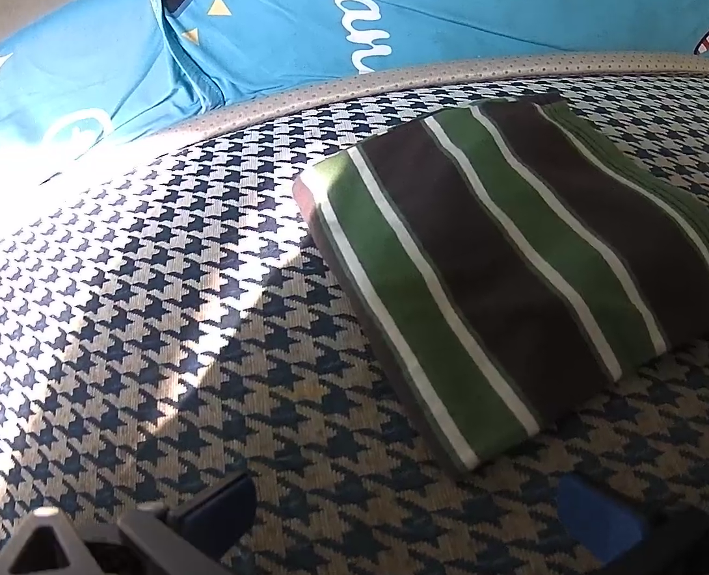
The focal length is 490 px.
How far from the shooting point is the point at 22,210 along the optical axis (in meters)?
0.39

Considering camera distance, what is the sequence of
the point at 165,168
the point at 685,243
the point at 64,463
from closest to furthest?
the point at 685,243, the point at 64,463, the point at 165,168

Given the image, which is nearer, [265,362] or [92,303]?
[265,362]

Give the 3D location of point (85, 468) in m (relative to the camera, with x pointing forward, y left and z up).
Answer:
(0.211, 0.143, -0.086)

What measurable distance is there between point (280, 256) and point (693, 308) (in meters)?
0.22

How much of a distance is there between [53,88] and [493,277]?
1.416 ft

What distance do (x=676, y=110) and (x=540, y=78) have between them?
0.437 ft

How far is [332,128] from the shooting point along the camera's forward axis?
0.37m

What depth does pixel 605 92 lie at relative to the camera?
0.38m

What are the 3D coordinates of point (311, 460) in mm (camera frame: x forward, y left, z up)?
(197, 19, -73)

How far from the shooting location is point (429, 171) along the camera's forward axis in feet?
0.85

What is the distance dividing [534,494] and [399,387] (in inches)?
2.88

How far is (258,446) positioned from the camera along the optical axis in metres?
0.21

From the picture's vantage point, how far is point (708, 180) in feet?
0.94

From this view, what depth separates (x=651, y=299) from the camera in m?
0.19

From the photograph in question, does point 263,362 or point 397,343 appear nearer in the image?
point 397,343

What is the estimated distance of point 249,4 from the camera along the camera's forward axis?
0.38 m

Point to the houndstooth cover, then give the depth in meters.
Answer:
(110, 338), 0.265 meters
